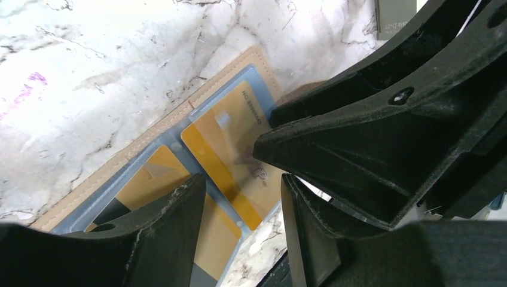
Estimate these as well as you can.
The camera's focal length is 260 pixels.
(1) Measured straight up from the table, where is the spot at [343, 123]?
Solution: About 7.2 cm
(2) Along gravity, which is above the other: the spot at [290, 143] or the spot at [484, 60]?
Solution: The spot at [484, 60]
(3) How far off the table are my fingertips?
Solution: About 2.2 cm
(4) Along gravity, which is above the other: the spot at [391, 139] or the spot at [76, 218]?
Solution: The spot at [391, 139]
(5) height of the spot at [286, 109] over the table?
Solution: About 1.9 cm
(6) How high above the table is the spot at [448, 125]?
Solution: About 10.7 cm
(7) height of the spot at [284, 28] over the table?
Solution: About 0.0 cm
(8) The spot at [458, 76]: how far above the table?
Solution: About 11.0 cm
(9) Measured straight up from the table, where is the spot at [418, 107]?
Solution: About 10.0 cm
